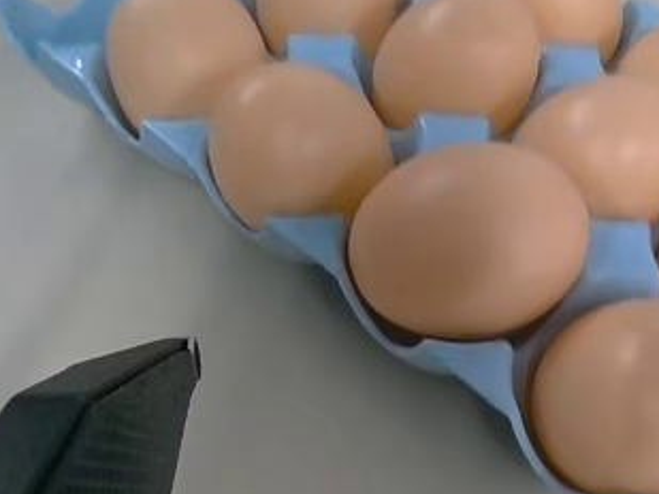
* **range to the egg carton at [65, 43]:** 22.9 centimeters.
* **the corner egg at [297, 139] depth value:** 17.8 centimeters.
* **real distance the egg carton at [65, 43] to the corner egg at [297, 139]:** 9.6 centimeters.
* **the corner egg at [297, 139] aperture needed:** 3.8 centimeters.
